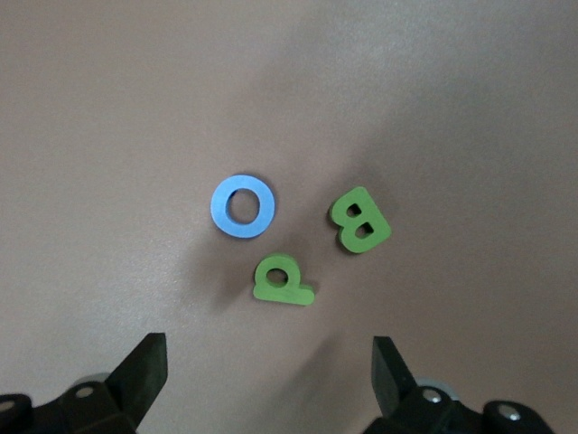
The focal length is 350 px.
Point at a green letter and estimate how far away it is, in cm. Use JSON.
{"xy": [366, 216], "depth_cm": 17.9}
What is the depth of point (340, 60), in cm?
17.9
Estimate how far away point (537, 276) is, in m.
0.193
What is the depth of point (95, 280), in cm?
18.9
